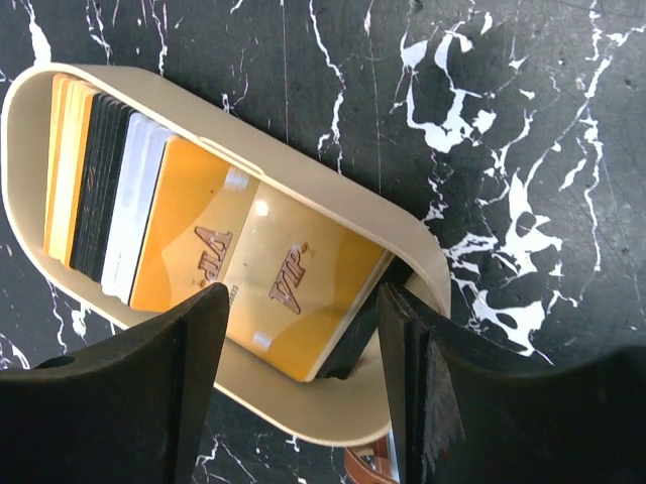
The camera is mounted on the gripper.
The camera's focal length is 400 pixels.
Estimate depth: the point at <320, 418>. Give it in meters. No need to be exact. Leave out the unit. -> 0.17
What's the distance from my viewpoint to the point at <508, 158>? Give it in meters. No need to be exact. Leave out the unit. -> 0.14
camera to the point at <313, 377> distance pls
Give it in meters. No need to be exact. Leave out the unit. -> 0.18
